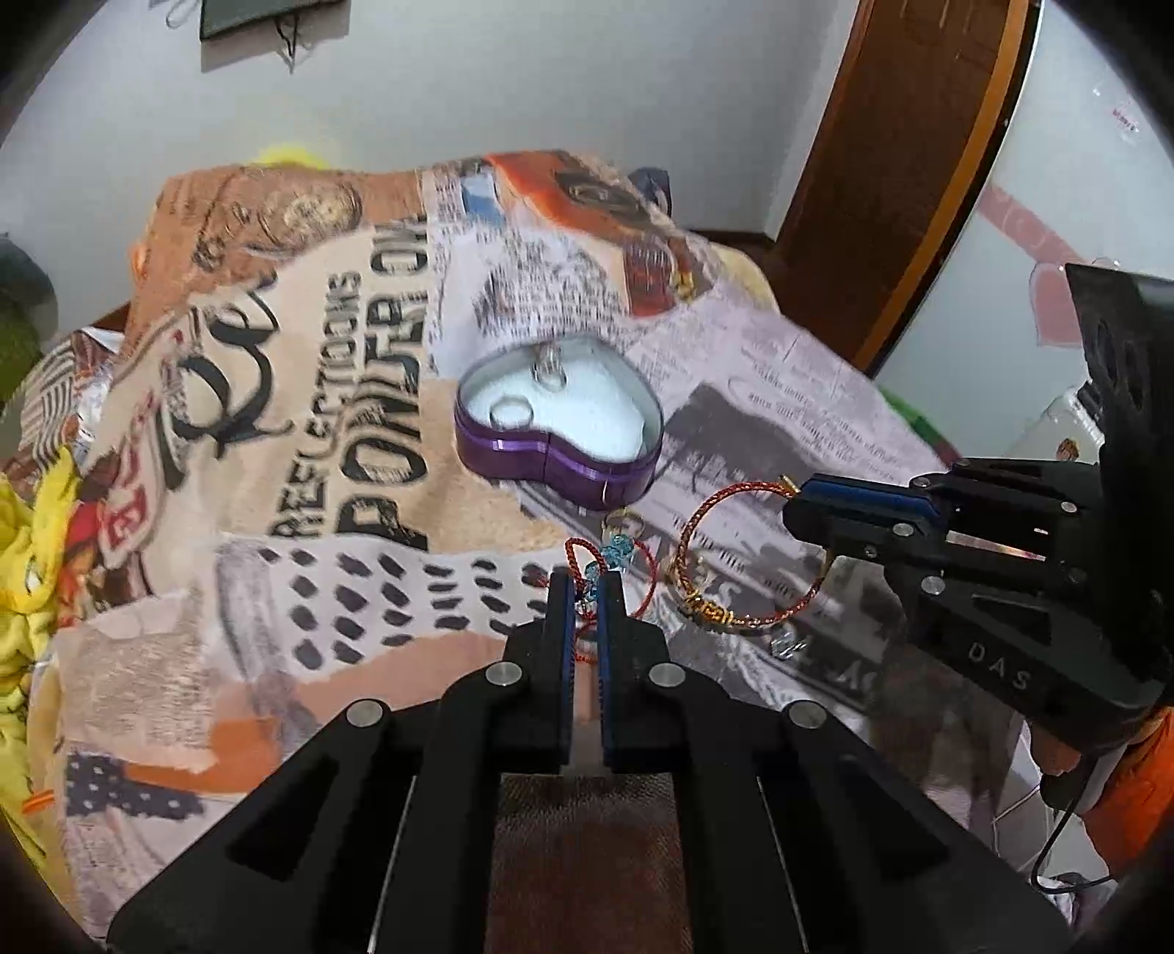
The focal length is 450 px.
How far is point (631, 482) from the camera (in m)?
0.21
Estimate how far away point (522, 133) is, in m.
1.11
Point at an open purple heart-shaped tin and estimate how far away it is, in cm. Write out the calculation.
Pixel: (557, 459)
Endpoints: (459, 380), (662, 444)
Apparent size = √((662 - 459)² + (444 - 380)²) = 213 px
Actual size ≈ 10.3 cm
Distance from the camera = focal length · actual size / apparent size = 450 · 10.3 / 213 = 21.8 cm
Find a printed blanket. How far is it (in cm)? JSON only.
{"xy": [351, 602], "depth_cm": 13.7}
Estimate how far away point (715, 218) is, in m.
1.76
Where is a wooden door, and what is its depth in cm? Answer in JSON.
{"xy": [895, 184], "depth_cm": 121.7}
